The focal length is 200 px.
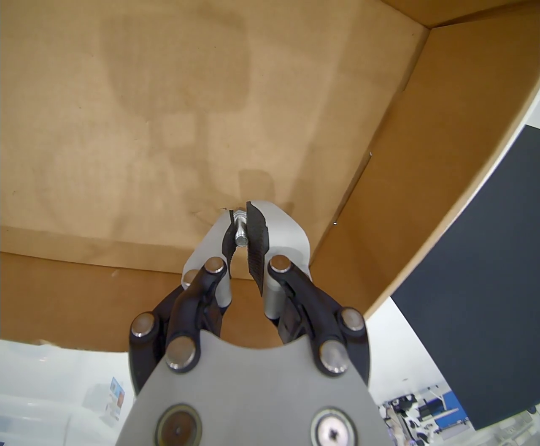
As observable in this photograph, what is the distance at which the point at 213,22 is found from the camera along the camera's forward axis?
89 mm

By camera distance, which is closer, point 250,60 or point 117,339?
point 250,60

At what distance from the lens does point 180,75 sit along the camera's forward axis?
0.326 feet

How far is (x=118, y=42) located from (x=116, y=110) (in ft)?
0.103

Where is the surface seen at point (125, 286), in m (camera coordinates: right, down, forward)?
(-0.099, 0.052, 0.150)

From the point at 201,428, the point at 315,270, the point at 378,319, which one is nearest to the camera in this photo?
the point at 201,428

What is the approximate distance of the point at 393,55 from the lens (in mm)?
102

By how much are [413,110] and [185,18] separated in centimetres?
12.3

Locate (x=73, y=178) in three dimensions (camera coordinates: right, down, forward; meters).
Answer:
(-0.112, -0.024, 0.121)

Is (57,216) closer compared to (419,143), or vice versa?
(419,143)

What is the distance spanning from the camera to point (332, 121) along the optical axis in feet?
0.392

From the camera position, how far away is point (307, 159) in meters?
0.132

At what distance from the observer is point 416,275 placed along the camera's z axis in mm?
763

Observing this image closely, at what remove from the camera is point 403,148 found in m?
0.107

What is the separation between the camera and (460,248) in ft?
2.041

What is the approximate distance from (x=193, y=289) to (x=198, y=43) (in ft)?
0.365

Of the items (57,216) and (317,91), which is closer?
(317,91)

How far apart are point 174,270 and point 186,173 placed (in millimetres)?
87

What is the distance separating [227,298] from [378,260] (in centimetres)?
8.7

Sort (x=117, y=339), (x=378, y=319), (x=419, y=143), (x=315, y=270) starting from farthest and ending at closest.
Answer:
(x=378, y=319), (x=315, y=270), (x=117, y=339), (x=419, y=143)

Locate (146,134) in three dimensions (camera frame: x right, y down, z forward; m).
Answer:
(-0.063, -0.046, 0.113)

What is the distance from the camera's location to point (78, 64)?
0.091m

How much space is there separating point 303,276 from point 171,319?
0.051 meters
